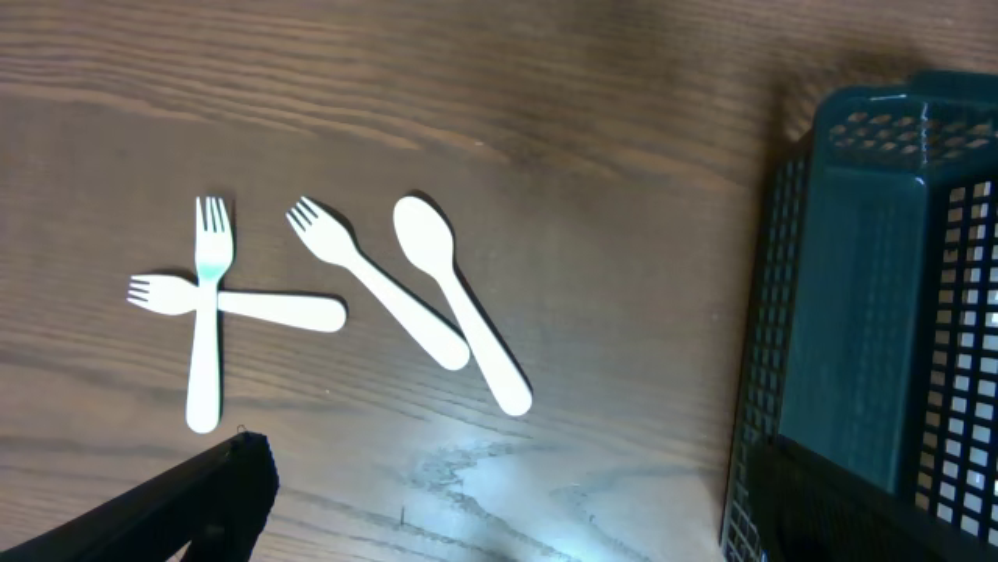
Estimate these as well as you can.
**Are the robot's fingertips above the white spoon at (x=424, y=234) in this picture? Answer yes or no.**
No

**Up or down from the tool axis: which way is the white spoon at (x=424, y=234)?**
Down

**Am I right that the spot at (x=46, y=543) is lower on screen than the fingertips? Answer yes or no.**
Yes

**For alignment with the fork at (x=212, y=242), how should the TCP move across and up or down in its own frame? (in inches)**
Left by 7.9in, down by 2.2in

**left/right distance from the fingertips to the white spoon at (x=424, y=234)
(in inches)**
Left by 2.0in

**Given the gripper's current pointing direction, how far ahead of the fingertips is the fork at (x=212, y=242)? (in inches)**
10.0in

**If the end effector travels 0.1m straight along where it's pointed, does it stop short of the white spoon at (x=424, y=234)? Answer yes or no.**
Yes

